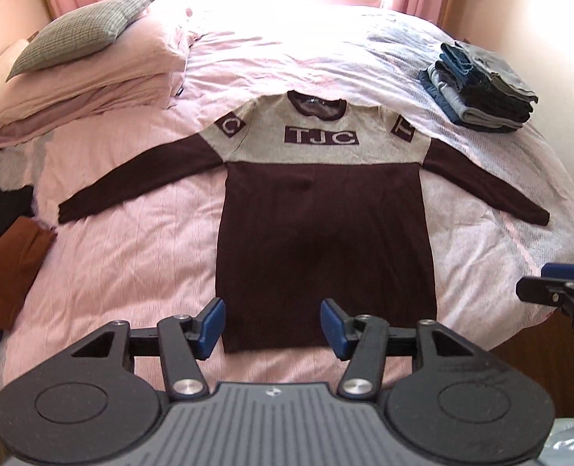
[request] Of the spot at (29, 240) and the spot at (172, 104), which sits deeper in the scene?
A) the spot at (172, 104) B) the spot at (29, 240)
[reply] A
[request] Camera-to-spot at (170, 97) range?
A) 4809 millimetres B) 1305 millimetres C) 2505 millimetres D) 680 millimetres
[reply] D
[request] Between the spot at (282, 234) and the spot at (211, 13), what's closest to the camera?
A) the spot at (211, 13) B) the spot at (282, 234)
[reply] B
